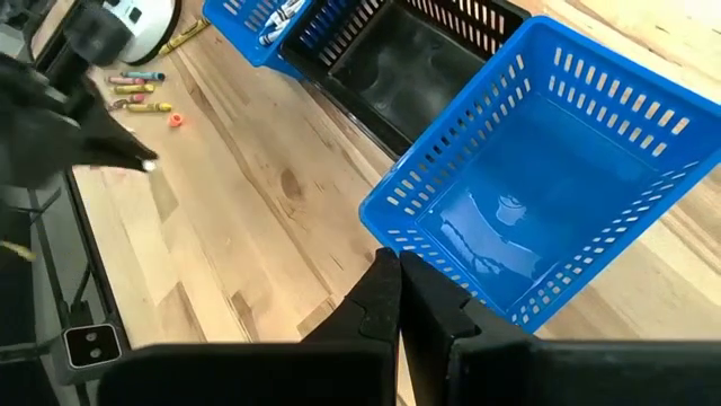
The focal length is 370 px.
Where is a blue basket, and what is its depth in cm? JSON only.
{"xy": [571, 142], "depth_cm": 22.9}
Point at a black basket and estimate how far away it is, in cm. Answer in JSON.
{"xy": [391, 54], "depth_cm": 30.1}
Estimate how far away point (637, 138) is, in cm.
20.3
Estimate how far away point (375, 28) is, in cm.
31.2
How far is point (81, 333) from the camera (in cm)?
35.2
